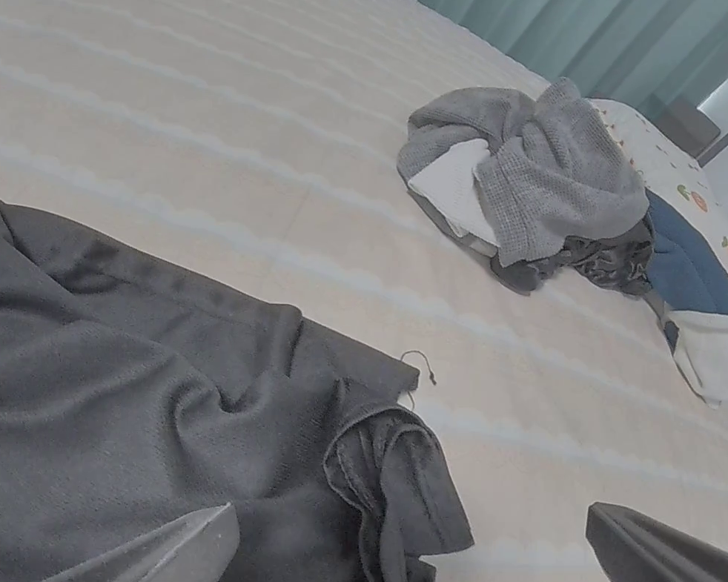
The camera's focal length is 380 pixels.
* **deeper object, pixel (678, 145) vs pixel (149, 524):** pixel (678, 145)
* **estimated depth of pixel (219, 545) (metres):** 0.083
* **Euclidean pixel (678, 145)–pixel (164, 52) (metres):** 1.499
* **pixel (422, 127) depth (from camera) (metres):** 0.395
